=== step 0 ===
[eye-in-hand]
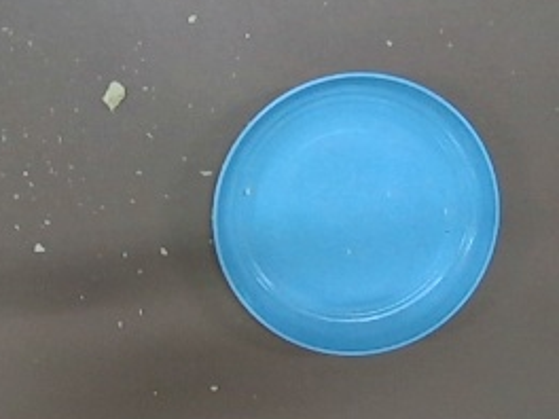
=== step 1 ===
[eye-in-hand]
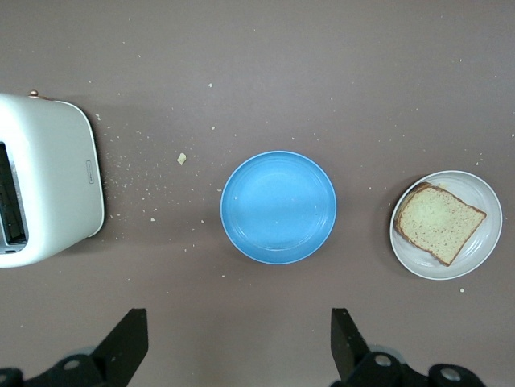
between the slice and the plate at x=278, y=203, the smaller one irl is the slice.
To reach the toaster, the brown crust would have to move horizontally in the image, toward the left.
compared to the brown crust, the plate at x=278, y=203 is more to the left in this shot.
